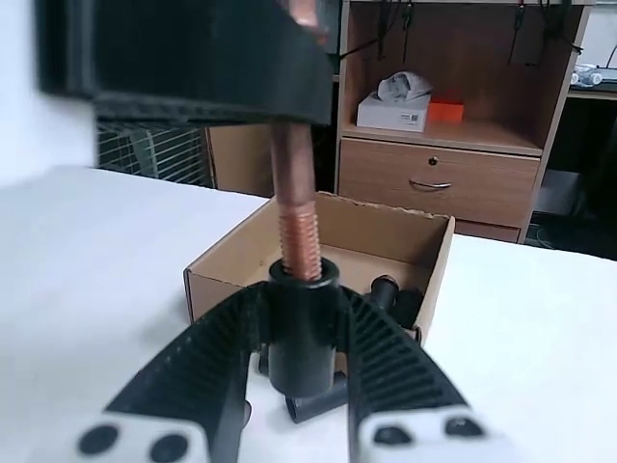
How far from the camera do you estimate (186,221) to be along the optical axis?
0.43 m

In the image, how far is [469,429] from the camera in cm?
7.5

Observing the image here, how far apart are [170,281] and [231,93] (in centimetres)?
29.6

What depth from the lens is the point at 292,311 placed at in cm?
11.6

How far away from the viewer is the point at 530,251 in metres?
0.40

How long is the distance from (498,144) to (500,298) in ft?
2.78

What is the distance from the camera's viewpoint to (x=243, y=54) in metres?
0.07

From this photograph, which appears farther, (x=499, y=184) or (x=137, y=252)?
(x=499, y=184)

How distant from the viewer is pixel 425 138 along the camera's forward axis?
3.704 feet

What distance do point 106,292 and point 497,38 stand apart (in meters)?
1.25

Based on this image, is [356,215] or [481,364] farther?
[356,215]

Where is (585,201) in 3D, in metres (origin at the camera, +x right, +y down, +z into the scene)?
(1.081, -0.124, 1.757)

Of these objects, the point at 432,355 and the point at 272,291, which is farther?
the point at 432,355

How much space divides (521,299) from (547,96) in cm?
94.7

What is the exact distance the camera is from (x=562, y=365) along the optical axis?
0.899ft

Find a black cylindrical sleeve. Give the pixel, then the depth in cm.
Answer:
[306,358], 12.0 cm

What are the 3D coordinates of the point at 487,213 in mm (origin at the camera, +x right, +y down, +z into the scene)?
(453, -49, 1159)

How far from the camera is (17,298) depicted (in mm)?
310

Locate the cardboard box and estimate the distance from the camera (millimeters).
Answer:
(220, 287), 277 millimeters
